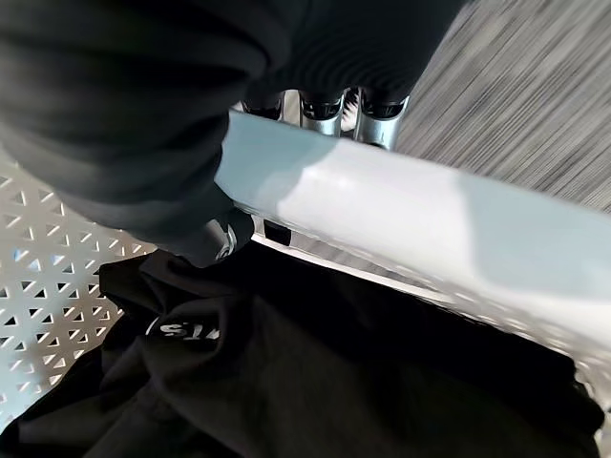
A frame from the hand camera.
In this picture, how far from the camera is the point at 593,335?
7.7 cm
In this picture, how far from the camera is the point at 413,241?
8.1 cm
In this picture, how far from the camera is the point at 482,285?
8.0 cm
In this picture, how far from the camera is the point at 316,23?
6.3 cm
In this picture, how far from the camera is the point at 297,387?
13.3 cm
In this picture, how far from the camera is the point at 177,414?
13.9 cm
